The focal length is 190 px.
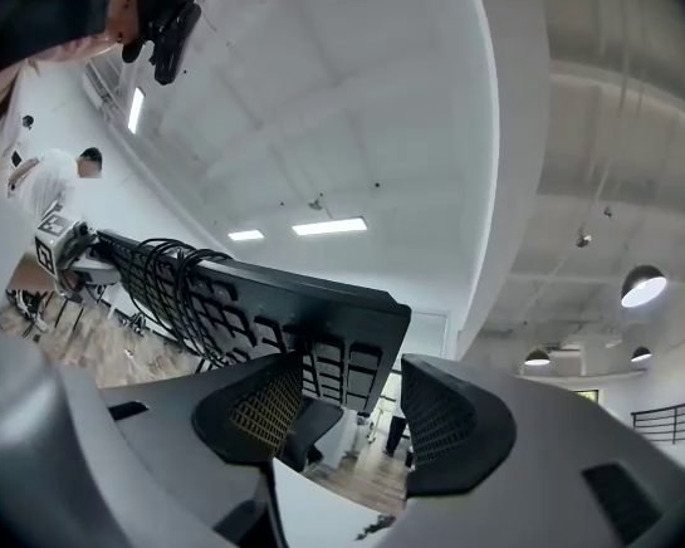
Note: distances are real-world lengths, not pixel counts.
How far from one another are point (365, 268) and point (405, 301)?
1052mm

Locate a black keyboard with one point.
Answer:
(260, 303)

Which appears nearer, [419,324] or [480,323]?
[480,323]

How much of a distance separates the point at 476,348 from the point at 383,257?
11.710ft

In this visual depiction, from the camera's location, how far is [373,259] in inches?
141.32

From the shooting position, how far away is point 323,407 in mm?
1555

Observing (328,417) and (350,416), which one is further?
(350,416)

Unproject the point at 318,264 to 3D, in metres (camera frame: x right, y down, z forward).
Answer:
(-0.526, -0.204, 4.149)

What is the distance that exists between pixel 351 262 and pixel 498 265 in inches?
112.30

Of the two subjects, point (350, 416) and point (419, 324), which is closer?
point (350, 416)

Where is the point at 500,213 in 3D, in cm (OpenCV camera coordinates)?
(84.6, -31.6, 80.3)

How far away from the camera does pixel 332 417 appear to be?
4.522ft

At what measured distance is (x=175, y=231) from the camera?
3808mm

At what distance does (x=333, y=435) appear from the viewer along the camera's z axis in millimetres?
2108

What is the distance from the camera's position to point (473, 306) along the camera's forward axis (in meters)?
1.625

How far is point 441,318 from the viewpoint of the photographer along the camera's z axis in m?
2.522

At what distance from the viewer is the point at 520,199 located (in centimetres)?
68.9

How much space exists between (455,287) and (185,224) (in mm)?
5989
